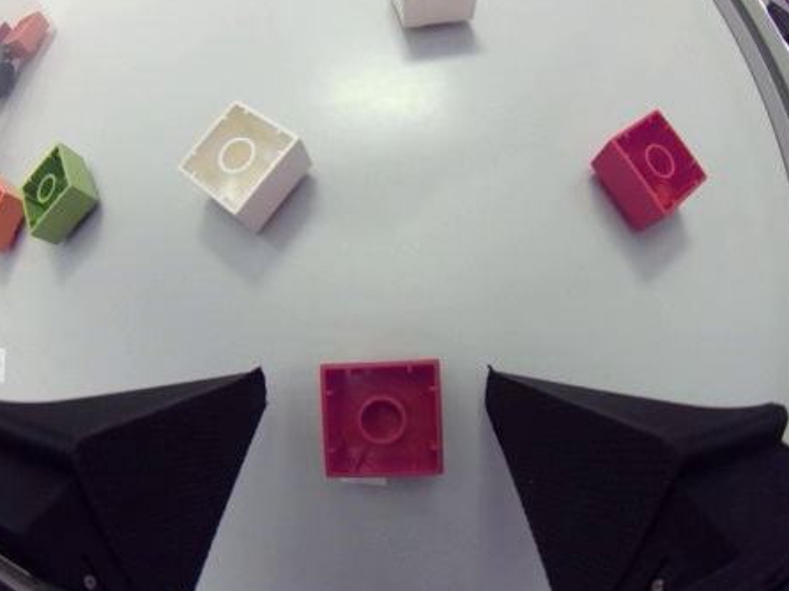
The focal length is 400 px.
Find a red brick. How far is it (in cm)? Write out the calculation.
Location: (381, 418)
Edge pixels: (322, 422), (441, 417)
Apparent size = √((441 - 322)² + (422 - 417)²) = 119 px
Real size ≈ 3.2 cm
Depth = focal length · real size / apparent size = 400 · 3.2 / 119 = 10.8 cm
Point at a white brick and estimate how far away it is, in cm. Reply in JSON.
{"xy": [245, 161], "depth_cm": 12.1}
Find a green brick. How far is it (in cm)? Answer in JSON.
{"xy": [57, 190], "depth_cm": 13.2}
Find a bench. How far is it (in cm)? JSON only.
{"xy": [497, 253], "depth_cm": 12.9}
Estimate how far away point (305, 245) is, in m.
0.14
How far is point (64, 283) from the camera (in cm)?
14.2
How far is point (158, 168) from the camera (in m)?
0.15
